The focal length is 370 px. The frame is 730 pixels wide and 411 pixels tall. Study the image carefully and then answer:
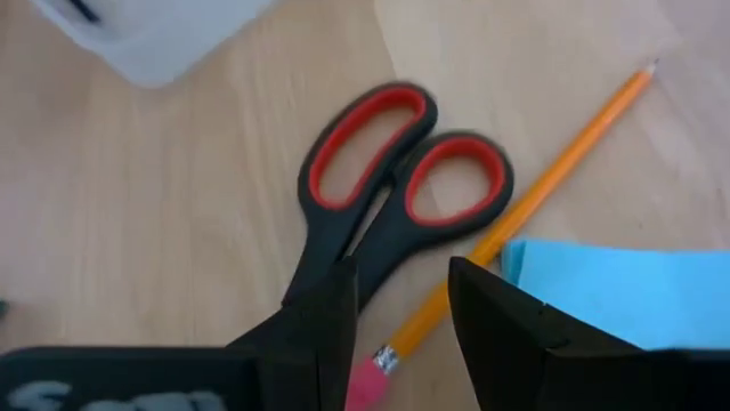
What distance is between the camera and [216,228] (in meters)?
0.139

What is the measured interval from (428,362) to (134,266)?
0.361 feet

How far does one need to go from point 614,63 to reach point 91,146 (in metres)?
0.235

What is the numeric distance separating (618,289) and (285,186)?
0.123 m

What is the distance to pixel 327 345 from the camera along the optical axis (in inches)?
2.55

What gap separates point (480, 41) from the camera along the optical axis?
0.575ft

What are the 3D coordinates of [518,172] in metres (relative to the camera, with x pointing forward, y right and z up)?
(0.146, 0.060, 0.014)

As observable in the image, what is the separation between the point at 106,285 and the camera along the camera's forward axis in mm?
131

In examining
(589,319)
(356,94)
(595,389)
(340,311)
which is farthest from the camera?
(356,94)

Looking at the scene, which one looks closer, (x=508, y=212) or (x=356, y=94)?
(x=508, y=212)

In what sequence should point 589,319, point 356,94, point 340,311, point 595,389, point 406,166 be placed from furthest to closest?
1. point 356,94
2. point 406,166
3. point 589,319
4. point 340,311
5. point 595,389

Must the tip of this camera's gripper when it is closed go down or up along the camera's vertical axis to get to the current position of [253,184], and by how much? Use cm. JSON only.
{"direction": "up", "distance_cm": 2.8}

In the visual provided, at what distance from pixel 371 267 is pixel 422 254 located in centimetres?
2.1

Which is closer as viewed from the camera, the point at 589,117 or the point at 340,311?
the point at 340,311

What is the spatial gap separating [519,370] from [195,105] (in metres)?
0.161

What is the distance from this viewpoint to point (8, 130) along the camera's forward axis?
16.0 centimetres

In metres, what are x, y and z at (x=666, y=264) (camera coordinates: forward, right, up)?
(0.124, 0.102, -0.019)

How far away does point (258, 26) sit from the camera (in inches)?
7.17

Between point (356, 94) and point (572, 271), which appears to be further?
point (356, 94)

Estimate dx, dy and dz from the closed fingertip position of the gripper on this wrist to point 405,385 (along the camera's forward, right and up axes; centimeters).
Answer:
(0.7, 0.2, -3.8)

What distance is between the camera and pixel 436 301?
0.409 feet

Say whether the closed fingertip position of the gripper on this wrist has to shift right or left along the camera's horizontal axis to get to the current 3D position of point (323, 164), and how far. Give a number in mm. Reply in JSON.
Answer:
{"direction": "left", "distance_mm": 28}

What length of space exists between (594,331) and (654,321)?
0.248 ft

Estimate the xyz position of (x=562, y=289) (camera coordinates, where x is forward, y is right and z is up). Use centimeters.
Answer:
(12.0, 6.4, -2.7)

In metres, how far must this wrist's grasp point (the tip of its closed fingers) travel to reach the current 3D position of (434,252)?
0.028

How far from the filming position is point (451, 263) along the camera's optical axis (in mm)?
104

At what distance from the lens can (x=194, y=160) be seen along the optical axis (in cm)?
15.2
